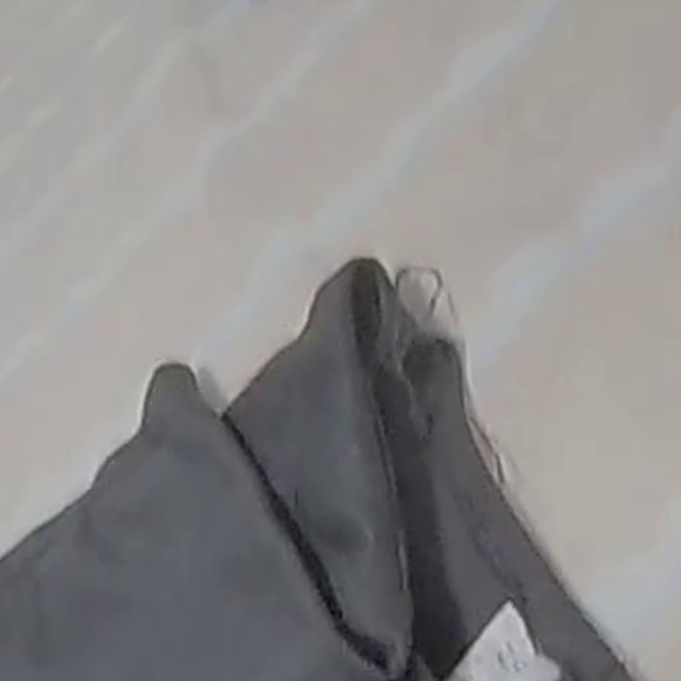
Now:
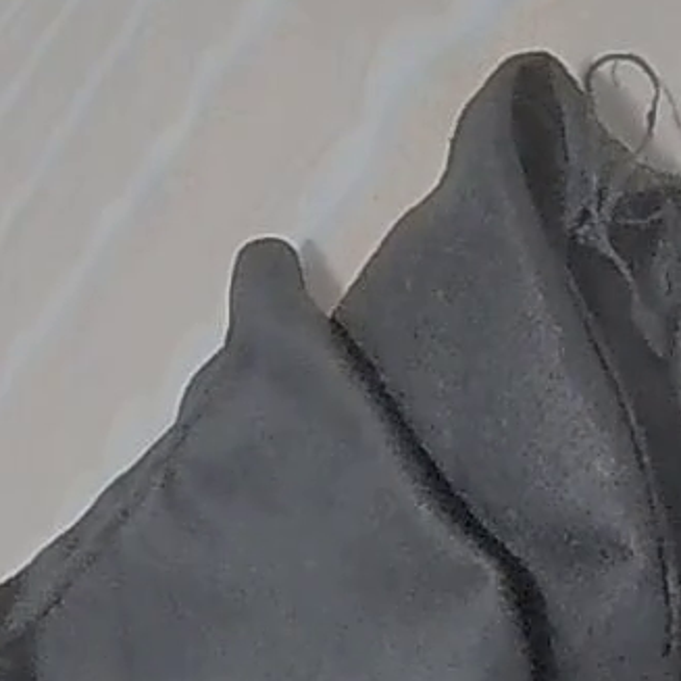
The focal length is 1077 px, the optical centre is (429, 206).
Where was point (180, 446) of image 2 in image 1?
[95, 501]
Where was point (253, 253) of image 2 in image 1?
[164, 371]
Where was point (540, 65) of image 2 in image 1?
[370, 265]
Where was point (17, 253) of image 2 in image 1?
out of view
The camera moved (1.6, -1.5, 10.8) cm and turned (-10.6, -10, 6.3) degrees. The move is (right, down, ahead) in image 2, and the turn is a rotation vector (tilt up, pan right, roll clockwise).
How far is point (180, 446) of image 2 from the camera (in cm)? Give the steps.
In image 1: (95, 501)
Lens distortion: too large to triangulate
Depth: about 21.5 cm
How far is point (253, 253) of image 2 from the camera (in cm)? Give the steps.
In image 1: (164, 371)
Lens distortion: small
Corrected for the turn = (164, 371) rotated by (10.6, 10, -6.3) degrees = (367, 186)
Shift in x = 367 - 253 = 114 px
Pixels from centre = 367 - 429 = -62 px
Depth = (focal length * move right - pixels from centre * move ahead) / shift = (1077 * 1.6 - (-62) * 10.8) / 114 = (1723.2 - (-669.6)) / 114 = 2392.8 / 114 = 21.0 cm
